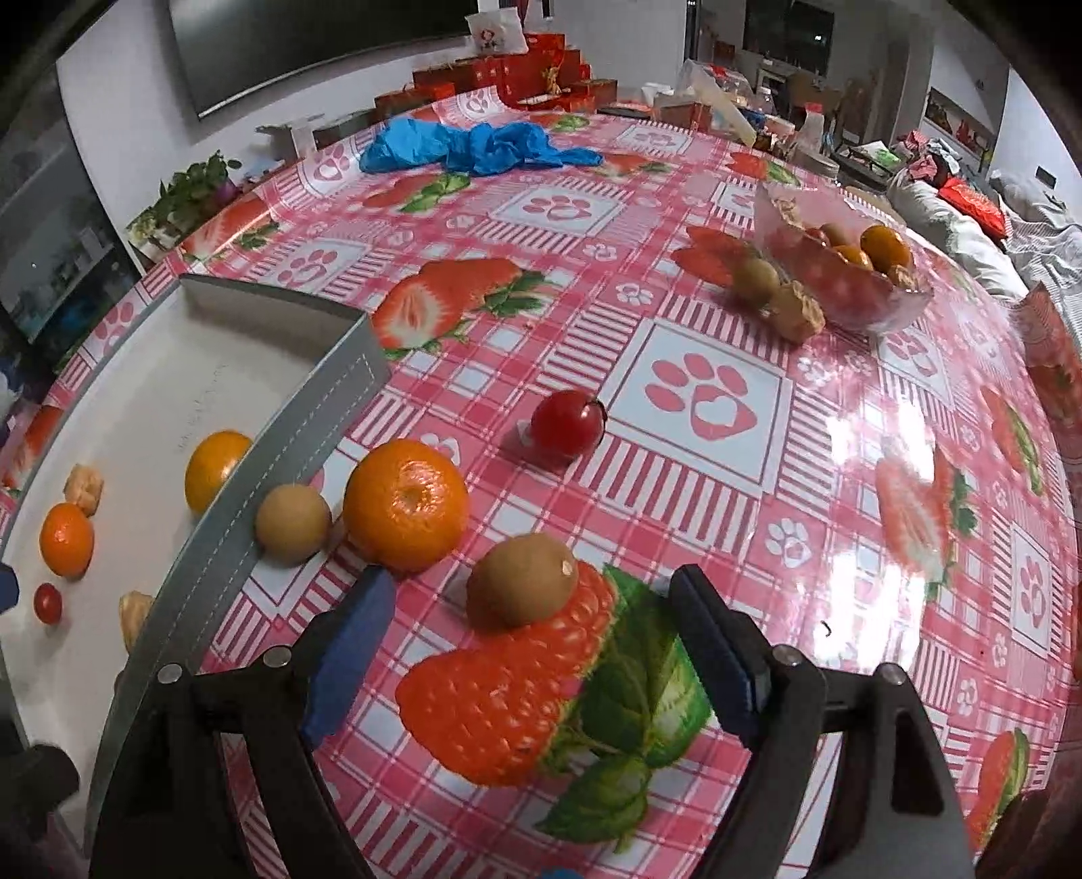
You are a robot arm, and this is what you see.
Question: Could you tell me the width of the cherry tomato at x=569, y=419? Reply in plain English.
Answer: It measures about 2.3 centimetres.

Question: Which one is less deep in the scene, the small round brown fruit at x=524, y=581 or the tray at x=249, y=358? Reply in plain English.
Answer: The small round brown fruit is in front.

